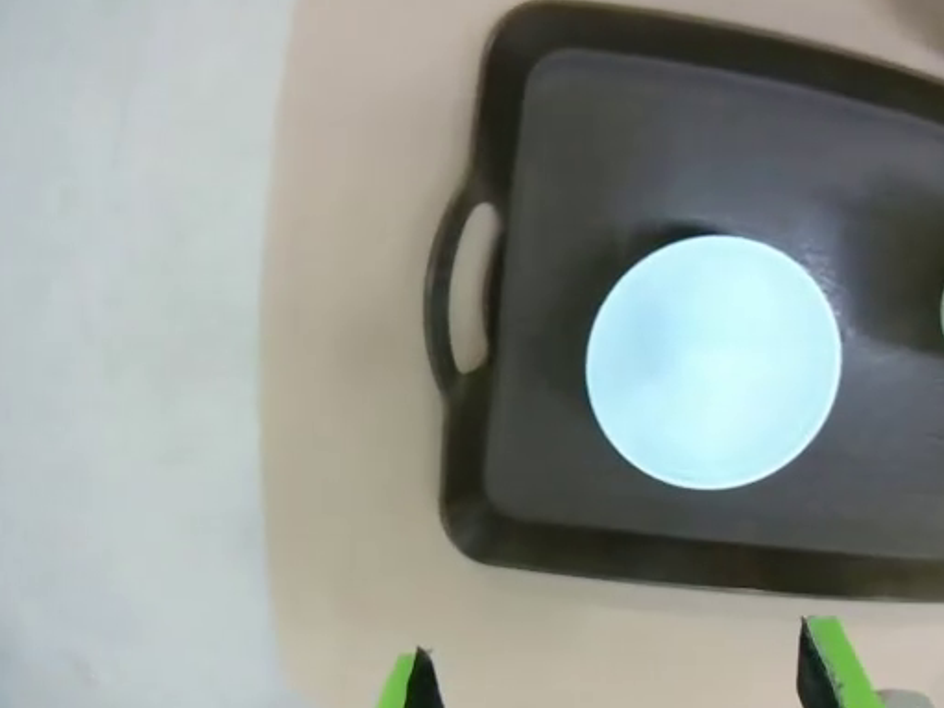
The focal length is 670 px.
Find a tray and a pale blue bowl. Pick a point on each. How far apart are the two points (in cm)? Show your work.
Tray: pixel (638, 130), depth ~ 31.0 cm
Pale blue bowl: pixel (715, 339), depth ~ 30.3 cm
Gap in the image plane ~ 11.0 cm
Depth gap = 31.0 - 30.3 = 0.7 cm
Total distance = sqrt(gap in the image plane**2 + depth gap**2) = sqrt(11.0**2 + 0.7**2) = 11.0 cm
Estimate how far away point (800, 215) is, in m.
0.33
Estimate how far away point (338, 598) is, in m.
0.37
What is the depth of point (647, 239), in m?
0.33
